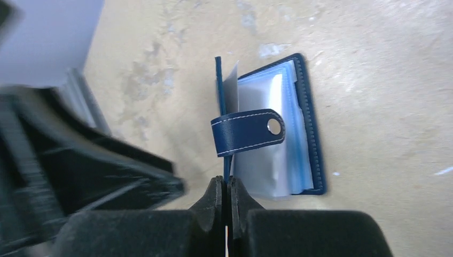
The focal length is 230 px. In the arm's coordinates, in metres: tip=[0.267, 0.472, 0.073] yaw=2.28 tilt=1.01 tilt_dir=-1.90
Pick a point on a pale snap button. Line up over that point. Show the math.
Pale snap button: pixel (274, 127)
Where the gripper would land: (264, 180)
Gap right in the image ≈ 0.029 m
Gap up in the image ≈ 0.038 m
Image right, in the arm's axes = (cos(yaw), sin(yaw)) = (cos(2.28), sin(2.28)) = (-0.651, 0.759)
Image up, in the arm's axes = (-sin(yaw), cos(yaw)) = (-0.759, -0.651)
Move = gap right * image right + gap up * image up = 0.029 * (-0.651, 0.759) + 0.038 * (-0.759, -0.651) = (-0.048, -0.003) m
Target = tip + move = (0.267, 0.472) + (-0.048, -0.003) = (0.219, 0.469) m
Length of the move = sqrt((-0.048)^2 + (-0.003)^2) = 0.048 m
Lined up to begin with (within 0.02 m)? 0.048 >= 0.02, so no
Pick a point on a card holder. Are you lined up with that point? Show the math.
Card holder: pixel (241, 129)
Where the gripper would land: (264, 180)
Gap right in the image ≈ 0.020 m (measured in the arm's xy plane; from this camera angle, the point appears left of the landing spot)
Gap up in the image ≈ 0.036 m
Image right, in the arm's axes = (cos(yaw), sin(yaw)) = (cos(2.28), sin(2.28)) = (-0.651, 0.759)
Image up, in the arm's axes = (-sin(yaw), cos(yaw)) = (-0.759, -0.651)
Move = gap right * image right + gap up * image up = 0.020 * (-0.651, 0.759) + 0.036 * (-0.759, -0.651) = (-0.040, -0.008) m
Target = tip + move = (0.267, 0.472) + (-0.040, -0.008) = (0.227, 0.464) m
Length of the move = sqrt((-0.040)^2 + (-0.008)^2) = 0.041 m
Lined up (within 0.02 m)? 0.041 >= 0.02, so no
